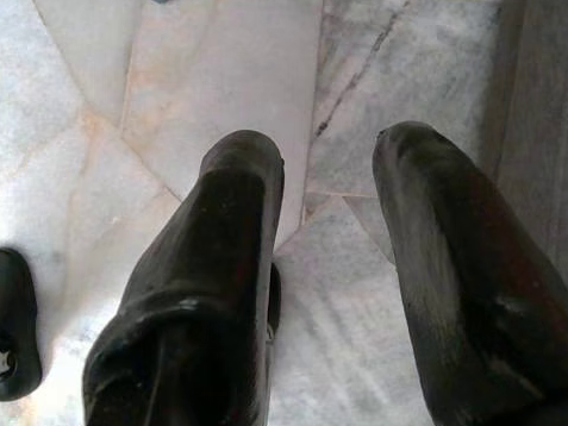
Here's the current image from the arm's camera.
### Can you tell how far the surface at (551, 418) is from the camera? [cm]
7.6

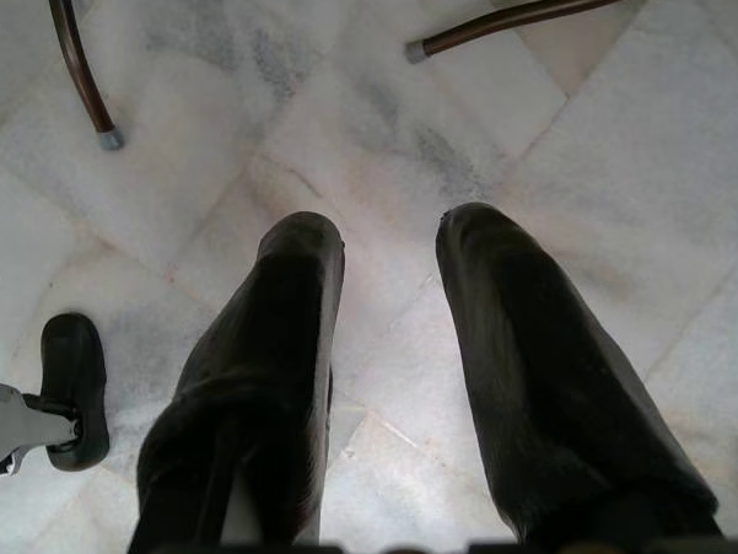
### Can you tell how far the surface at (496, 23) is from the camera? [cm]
57.9

